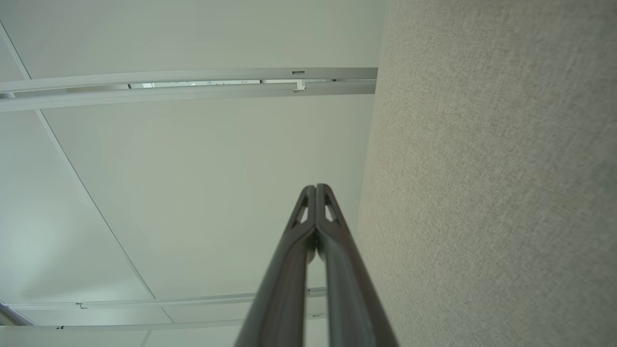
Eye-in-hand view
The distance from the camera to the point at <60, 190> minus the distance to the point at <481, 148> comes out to 590 millimeters.
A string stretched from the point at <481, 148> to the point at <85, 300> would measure 1560 millimeters.
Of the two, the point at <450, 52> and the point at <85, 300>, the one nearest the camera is the point at <450, 52>.
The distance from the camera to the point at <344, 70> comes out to 665 millimeters.
